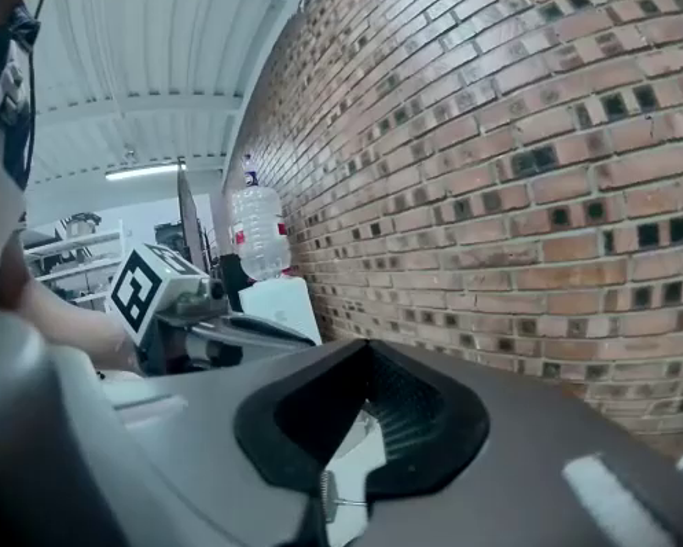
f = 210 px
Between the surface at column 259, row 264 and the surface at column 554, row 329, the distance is 42.2 inches.
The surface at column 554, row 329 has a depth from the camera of 12.6 inches.
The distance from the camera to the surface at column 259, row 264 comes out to 37.7 inches.
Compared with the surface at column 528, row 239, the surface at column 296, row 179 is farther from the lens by 28.3 inches.
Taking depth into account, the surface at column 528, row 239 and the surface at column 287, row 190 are 46.4 inches apart.
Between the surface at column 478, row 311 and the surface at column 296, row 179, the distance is 40.6 inches.
